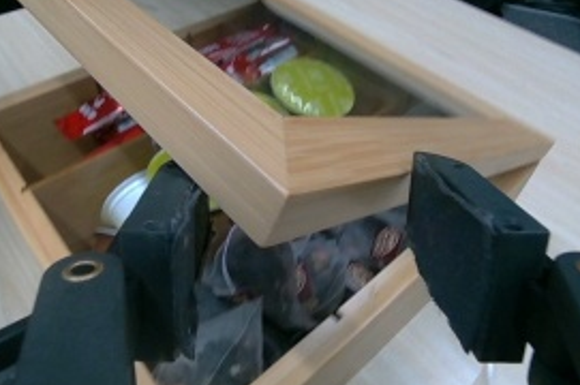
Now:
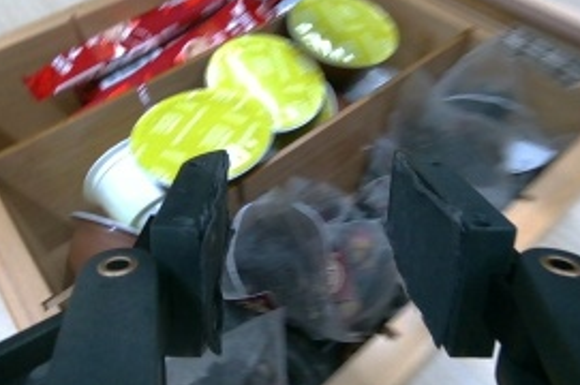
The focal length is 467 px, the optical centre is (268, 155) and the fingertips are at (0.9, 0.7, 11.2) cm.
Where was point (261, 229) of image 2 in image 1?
[246, 243]
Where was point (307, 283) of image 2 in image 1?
[280, 285]
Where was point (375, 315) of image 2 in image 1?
[328, 307]
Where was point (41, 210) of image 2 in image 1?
[68, 227]
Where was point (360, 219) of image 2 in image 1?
[320, 239]
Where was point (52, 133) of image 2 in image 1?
[83, 166]
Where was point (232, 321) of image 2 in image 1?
[219, 309]
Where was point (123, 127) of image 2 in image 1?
[134, 164]
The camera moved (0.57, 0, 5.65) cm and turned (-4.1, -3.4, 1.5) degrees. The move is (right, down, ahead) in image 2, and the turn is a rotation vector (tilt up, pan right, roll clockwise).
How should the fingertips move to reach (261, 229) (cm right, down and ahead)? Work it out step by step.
Same point in image 1: (246, 243)
Lens distortion: small
Without the rotation = (246, 243) rotated by (4.1, 3.4, -1.5) degrees = (276, 209)
Disparity in y = 209 − 229 = -20 px
Pixels from centre = 209 − 155 = 54 px
Depth = (focal length × move down − pixels from centre × move ahead) ÷ disparity = (467 × 0 − 54 × 5.65) ÷ (-20) = (0 − 305.1) ÷ (-20) = -305.1 ÷ (-20) = 15.3 cm
Right of the camera = (x − centre x) × depth ÷ focal length = (261 − 268) × 15.3 ÷ 467 = -0.2 cm
Down from the camera = (y − centre y) × depth ÷ focal length = (229 − 155) × 15.3 ÷ 467 = 2.4 cm
From the fingertips = (right, down, depth) − fingertips = (-0.2, 2.4, 15.3) − (0.9, 0.7, 11.2) = (-1.1, 1.7, 4.1) cm
Between the fingers? no
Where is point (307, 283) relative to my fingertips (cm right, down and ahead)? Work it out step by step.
Same point in image 1: (280, 285)
Lens distortion: small
Without the rotation = (280, 285) rotated by (4.1, 3.4, -1.5) degrees = (310, 249)
Disparity in y = 249 − 283 = -34 px
Pixels from centre = 249 − 155 = 94 px
Depth = (focal length × move down − pixels from centre × move ahead) ÷ disparity = (467 × 0 − 94 × 5.65) ÷ (-34) = (0 − 531.1) ÷ (-34) = -531.1 ÷ (-34) = 15.6 cm
Right of the camera = (x − centre x) × depth ÷ focal length = (307 − 268) × 15.6 ÷ 467 = 1.3 cm
Down from the camera = (y − centre y) × depth ÷ focal length = (283 − 155) × 15.6 ÷ 467 = 4.3 cm
From the fingertips = (right, down, depth) − fingertips = (1.3, 4.3, 15.6) − (0.9, 0.7, 11.2) = (0.4, 3.6, 4.4) cm
Between the fingers? no
